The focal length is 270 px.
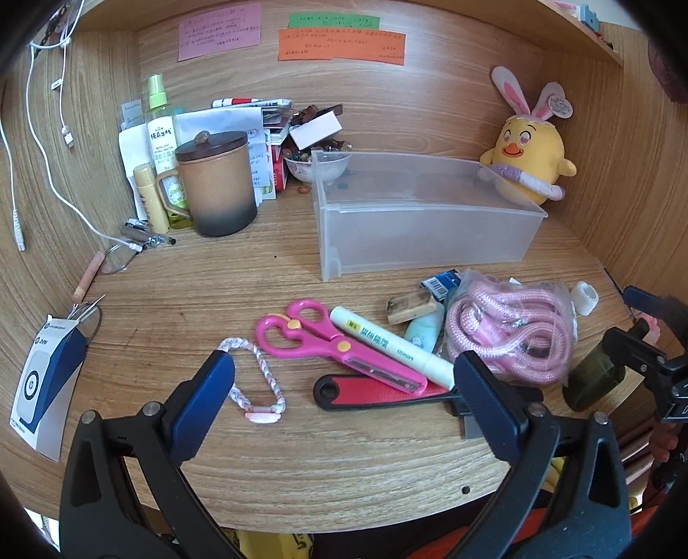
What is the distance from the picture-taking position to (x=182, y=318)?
0.672 ft

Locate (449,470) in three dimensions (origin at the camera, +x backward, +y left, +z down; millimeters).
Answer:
(-122, -66, 121)

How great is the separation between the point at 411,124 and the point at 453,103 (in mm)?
99

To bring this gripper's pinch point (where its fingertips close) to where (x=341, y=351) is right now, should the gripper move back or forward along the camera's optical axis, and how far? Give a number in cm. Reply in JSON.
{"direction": "forward", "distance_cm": 4.2}

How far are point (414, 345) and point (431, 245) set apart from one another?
4.46 inches

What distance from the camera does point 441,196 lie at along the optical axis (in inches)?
14.71

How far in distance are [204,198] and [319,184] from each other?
0.138 m

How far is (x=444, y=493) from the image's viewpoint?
0.111 meters

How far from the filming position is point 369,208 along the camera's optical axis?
20.2 centimetres

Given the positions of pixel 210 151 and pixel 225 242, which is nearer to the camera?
pixel 210 151

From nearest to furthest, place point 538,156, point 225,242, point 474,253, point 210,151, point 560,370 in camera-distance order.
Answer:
1. point 560,370
2. point 210,151
3. point 474,253
4. point 225,242
5. point 538,156

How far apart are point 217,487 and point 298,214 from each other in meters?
0.313

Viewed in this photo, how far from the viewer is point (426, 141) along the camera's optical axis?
43.7cm

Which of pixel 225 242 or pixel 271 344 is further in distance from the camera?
pixel 225 242

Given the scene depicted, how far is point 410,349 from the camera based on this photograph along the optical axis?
16.2cm

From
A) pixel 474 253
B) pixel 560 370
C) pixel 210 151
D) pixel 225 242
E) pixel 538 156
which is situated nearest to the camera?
pixel 560 370

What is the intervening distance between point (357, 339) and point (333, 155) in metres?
0.238

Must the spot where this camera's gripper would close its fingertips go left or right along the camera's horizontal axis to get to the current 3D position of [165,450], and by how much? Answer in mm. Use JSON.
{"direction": "left", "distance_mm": 46}

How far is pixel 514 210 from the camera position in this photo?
22.2cm

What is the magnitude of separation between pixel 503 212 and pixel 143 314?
1.208 ft

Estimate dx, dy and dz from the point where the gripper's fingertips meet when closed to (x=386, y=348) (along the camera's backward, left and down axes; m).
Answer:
(-0.039, -0.029, 0.013)

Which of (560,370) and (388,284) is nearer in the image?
(560,370)

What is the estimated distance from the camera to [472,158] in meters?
0.463

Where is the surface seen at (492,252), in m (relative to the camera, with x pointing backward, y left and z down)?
(-0.262, -0.167, -0.028)

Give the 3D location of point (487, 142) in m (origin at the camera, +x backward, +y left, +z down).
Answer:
(-0.437, -0.299, -0.281)

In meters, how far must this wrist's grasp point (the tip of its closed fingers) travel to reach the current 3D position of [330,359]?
0.062

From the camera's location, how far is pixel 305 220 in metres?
0.327
